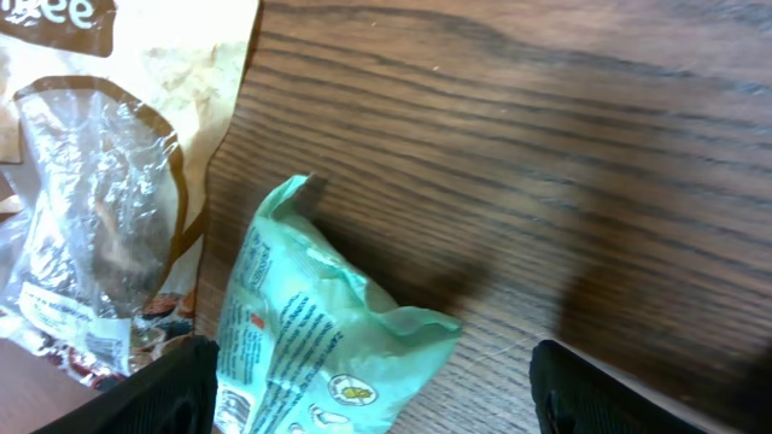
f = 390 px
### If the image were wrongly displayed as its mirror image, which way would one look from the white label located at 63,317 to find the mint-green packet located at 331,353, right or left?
Left

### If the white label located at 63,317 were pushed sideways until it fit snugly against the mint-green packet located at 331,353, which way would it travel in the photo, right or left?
Right

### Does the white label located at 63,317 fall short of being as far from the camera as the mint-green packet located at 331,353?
No

